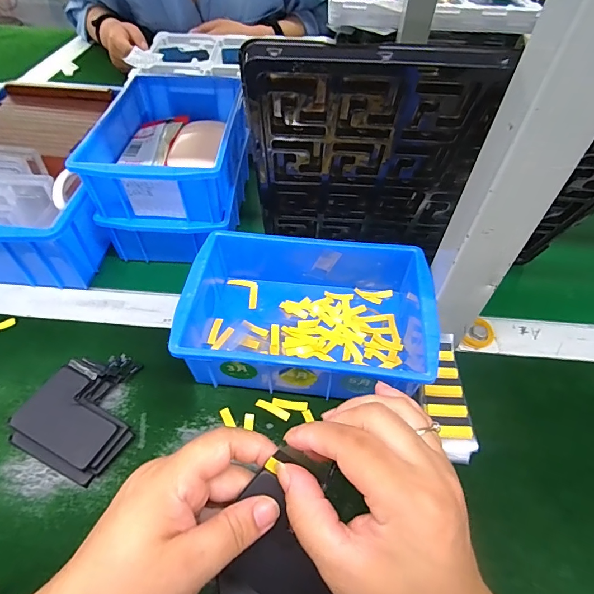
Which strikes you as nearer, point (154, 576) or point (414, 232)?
point (154, 576)

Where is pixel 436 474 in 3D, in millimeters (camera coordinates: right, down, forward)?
(62, 79, 175)

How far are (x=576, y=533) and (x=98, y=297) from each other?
17.44 inches

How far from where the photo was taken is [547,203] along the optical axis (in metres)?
0.238

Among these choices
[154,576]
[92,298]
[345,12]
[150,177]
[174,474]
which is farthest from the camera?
[345,12]

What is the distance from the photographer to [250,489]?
0.671 ft

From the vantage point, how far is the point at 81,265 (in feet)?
1.272

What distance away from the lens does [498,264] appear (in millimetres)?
280

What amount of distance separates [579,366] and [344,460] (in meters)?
0.293

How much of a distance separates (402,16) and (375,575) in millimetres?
662

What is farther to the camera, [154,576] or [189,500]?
[189,500]

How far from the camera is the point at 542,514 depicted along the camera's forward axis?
27.7cm

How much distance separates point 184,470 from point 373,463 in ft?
0.293

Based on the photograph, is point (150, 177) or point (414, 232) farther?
point (414, 232)

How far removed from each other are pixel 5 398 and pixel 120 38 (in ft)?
2.133

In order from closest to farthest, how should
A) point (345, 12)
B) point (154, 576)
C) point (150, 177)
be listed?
point (154, 576) < point (150, 177) < point (345, 12)

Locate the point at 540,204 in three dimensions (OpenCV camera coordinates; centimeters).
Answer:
(14.8, -5.6, 23.9)

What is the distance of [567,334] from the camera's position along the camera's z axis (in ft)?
1.236

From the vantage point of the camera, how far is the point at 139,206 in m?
0.370

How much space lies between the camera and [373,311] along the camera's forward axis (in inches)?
14.78

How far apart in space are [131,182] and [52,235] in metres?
0.081

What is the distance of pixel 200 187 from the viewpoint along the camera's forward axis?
346 mm

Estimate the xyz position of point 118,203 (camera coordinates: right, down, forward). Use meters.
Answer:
(-0.167, -0.087, 0.365)
